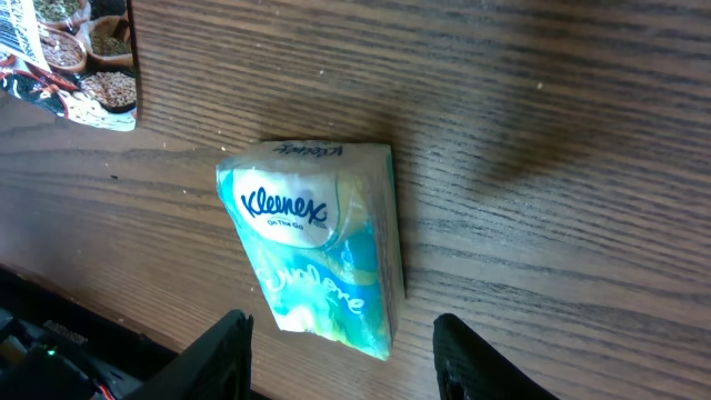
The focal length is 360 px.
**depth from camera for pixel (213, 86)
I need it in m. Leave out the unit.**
0.128

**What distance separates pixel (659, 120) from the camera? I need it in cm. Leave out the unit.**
8.3

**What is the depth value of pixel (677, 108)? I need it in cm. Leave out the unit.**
8.1

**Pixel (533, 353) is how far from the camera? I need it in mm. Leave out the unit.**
138

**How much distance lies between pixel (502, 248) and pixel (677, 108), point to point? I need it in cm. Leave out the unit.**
5.8

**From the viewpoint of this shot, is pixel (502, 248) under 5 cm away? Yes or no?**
No

